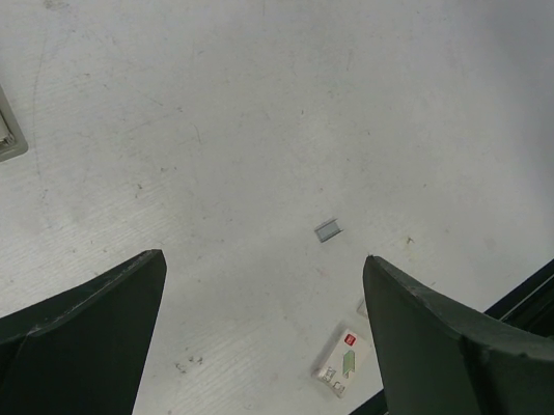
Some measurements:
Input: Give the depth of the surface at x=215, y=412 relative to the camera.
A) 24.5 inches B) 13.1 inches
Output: B)
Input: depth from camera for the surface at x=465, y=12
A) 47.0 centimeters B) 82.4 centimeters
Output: A)
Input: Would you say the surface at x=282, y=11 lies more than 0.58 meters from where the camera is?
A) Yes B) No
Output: B)
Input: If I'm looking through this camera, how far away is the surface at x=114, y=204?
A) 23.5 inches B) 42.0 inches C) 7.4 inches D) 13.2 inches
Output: D)
